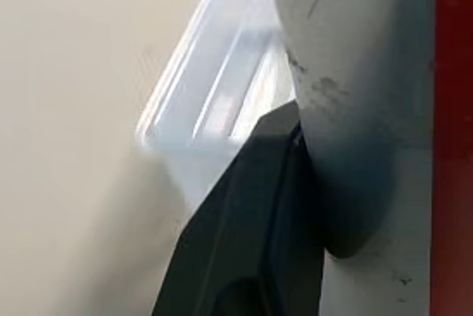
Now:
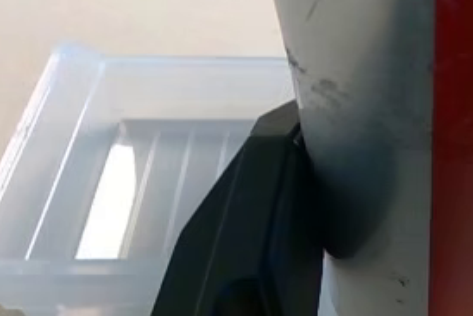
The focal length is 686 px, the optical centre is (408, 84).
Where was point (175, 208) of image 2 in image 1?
hidden
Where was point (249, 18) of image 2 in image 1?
out of view
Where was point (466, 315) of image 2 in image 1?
on the gripper
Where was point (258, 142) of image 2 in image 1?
on the gripper
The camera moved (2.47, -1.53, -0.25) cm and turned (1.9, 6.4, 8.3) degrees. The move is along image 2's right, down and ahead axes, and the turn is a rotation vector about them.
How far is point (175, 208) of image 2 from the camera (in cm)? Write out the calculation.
Match in image 1: hidden, so can't triangulate
Estimated depth ≈ 22.7 cm
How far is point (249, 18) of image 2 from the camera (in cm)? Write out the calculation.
Match in image 1: out of view, so can't triangulate
Estimated depth ≈ 30.0 cm
